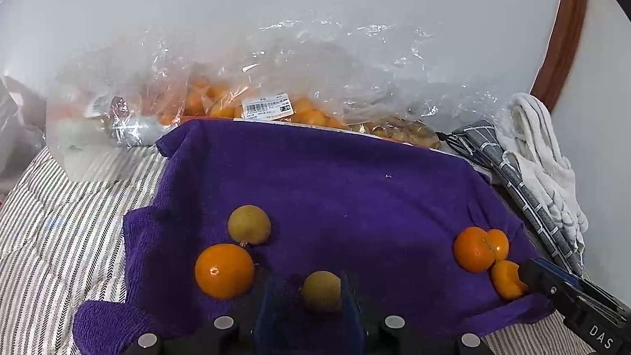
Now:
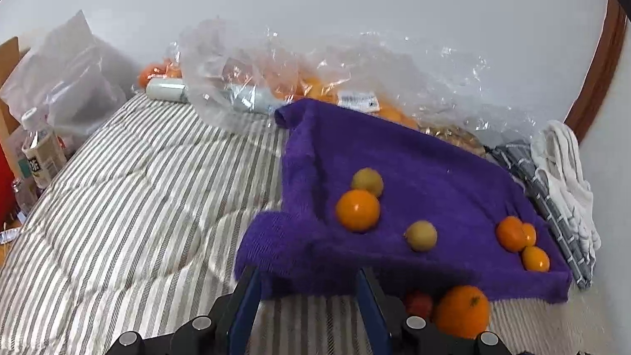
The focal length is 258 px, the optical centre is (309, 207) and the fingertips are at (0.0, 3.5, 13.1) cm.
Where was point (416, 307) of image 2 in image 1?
out of view
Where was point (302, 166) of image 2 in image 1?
[145, 224]
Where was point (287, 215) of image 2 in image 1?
[105, 305]
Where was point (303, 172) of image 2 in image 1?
[145, 234]
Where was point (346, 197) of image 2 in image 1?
[203, 258]
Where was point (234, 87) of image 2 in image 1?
[120, 122]
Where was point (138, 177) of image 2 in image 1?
[30, 247]
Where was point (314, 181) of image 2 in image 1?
[158, 242]
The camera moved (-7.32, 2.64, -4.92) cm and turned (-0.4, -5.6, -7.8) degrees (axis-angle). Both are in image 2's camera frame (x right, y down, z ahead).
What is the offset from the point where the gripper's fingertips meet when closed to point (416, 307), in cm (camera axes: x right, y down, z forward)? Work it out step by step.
In image 1: out of view, so can't triangulate
Depth by eye: about 14.1 cm
Right of the camera: about 6.6 cm
Down from the camera: about 6.1 cm
Offset = (right, down, depth) - fingertips = (6.6, 6.1, 14.1) - (0.0, 3.5, 13.1) = (6.6, 2.6, 1.0) cm
Between the fingers? no
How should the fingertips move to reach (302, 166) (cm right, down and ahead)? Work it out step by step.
In image 1: (145, 224)
Lens distortion: too large to triangulate
Depth by eye: about 17.8 cm
Right of the camera = (x - centre x) * depth / focal length = (302 - 309) * 17.8 / 258 = -0.5 cm
Down from the camera = (y - centre y) * depth / focal length = (166 - 207) * 17.8 / 258 = -2.8 cm
Offset = (right, down, depth) - fingertips = (-0.5, -2.8, 17.8) - (0.0, 3.5, 13.1) = (-0.5, -6.3, 4.7) cm
Between the fingers? no
